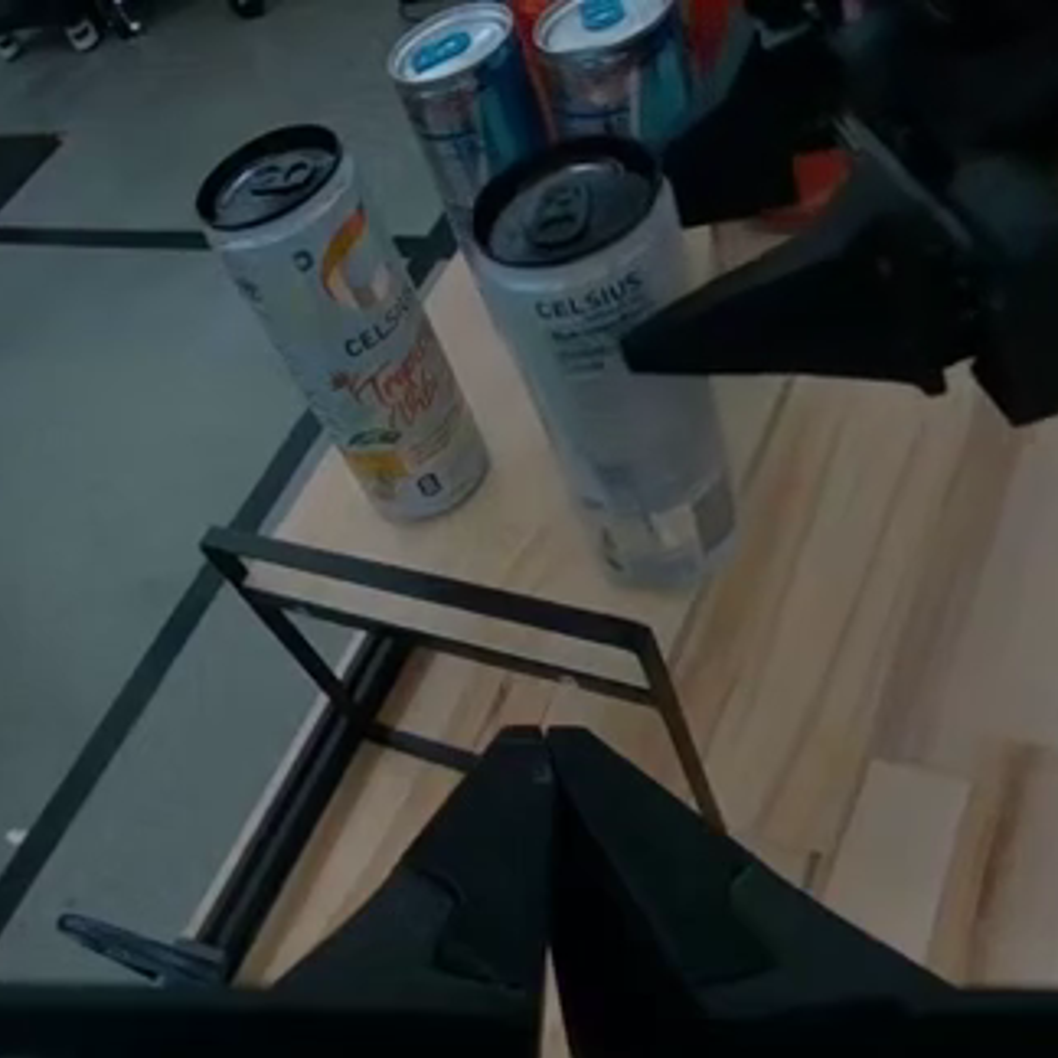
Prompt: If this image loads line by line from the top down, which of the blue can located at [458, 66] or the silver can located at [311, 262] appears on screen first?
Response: the blue can

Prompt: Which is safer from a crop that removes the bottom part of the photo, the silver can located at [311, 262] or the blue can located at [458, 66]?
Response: the blue can

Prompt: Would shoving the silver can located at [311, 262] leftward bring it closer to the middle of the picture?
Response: no

